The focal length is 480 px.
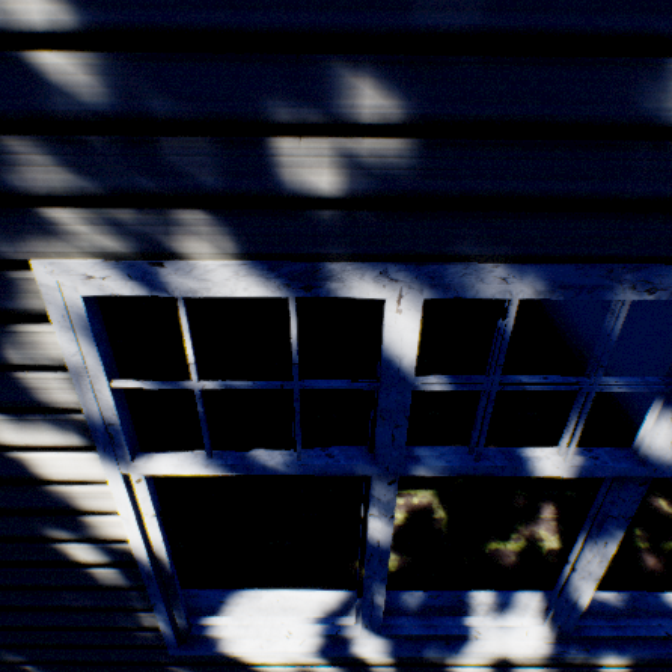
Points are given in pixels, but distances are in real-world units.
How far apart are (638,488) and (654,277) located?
3.04 ft

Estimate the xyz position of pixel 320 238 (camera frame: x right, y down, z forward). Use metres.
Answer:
(-0.04, -0.25, 1.23)

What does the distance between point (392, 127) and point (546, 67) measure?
34 cm

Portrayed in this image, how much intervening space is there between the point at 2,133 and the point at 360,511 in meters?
3.63

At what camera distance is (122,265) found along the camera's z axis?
4.12 ft

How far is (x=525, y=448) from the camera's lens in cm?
466

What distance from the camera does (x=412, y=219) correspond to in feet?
3.97

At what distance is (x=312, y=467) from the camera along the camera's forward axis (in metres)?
1.66

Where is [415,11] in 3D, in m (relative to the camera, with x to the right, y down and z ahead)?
(0.16, -0.65, 0.98)

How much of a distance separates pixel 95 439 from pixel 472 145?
4.68 feet

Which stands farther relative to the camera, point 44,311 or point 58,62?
point 44,311

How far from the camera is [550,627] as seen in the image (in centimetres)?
234

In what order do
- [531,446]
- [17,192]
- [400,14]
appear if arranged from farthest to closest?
[531,446]
[17,192]
[400,14]

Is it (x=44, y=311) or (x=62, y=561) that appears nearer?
(x=44, y=311)

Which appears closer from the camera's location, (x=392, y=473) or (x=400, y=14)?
(x=400, y=14)

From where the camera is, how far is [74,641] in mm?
2286

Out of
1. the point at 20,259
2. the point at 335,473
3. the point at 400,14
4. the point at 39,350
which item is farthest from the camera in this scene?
the point at 335,473

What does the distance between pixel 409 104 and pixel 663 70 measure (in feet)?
1.78

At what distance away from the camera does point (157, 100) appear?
1067mm

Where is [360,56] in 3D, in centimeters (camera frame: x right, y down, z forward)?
(5, -59, 102)

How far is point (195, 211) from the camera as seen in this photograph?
1197 millimetres

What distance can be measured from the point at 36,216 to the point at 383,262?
0.88 meters

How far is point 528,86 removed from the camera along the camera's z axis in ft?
3.46
